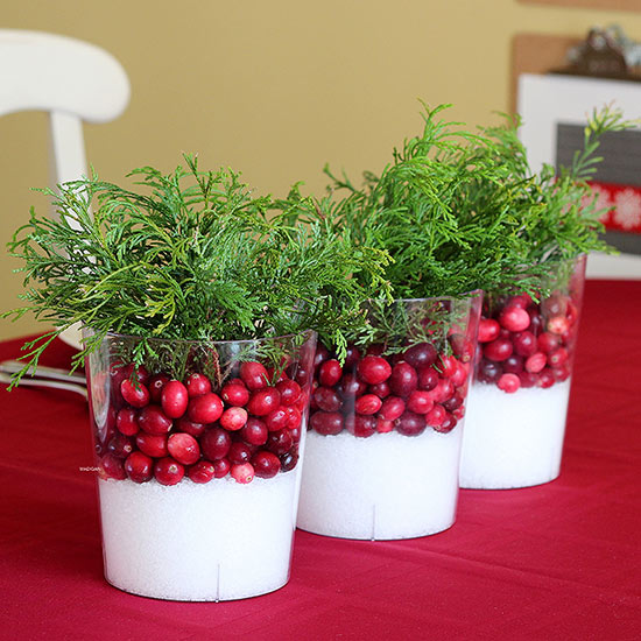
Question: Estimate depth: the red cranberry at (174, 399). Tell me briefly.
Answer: Looks like 883 mm.

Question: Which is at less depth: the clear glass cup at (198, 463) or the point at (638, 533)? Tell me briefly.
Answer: the clear glass cup at (198, 463)

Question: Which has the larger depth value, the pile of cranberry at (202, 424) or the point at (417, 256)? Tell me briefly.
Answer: It's the point at (417, 256).

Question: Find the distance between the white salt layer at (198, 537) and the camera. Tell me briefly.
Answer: About 920 mm from the camera.

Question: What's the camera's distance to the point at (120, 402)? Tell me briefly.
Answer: Looks like 905 mm.

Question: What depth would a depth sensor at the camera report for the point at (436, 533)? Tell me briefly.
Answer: Its depth is about 1036 mm.

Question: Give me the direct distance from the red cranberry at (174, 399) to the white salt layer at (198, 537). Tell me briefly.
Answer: Around 81 mm, point to point.

